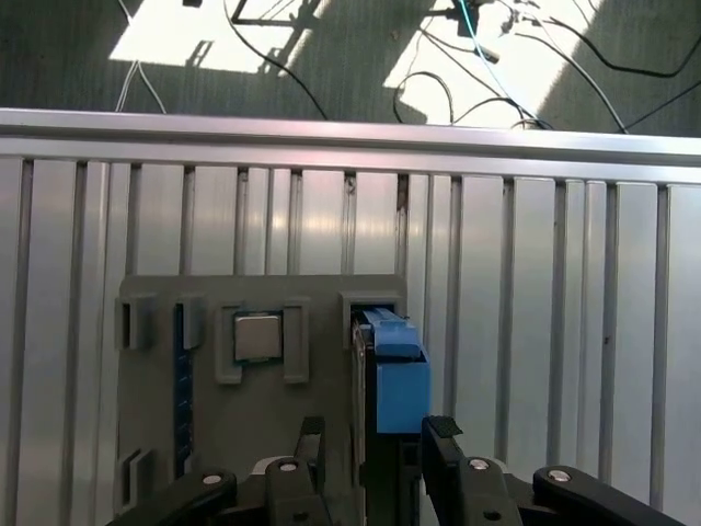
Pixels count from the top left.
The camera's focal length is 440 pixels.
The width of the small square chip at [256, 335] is 3.2cm.
